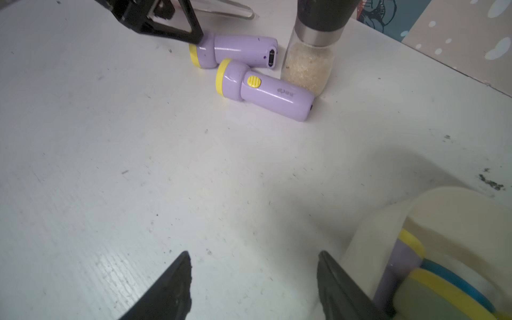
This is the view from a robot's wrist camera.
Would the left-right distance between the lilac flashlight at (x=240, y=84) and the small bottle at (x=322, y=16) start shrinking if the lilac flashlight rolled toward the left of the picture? no
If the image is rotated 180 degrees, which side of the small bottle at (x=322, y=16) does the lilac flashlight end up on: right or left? right
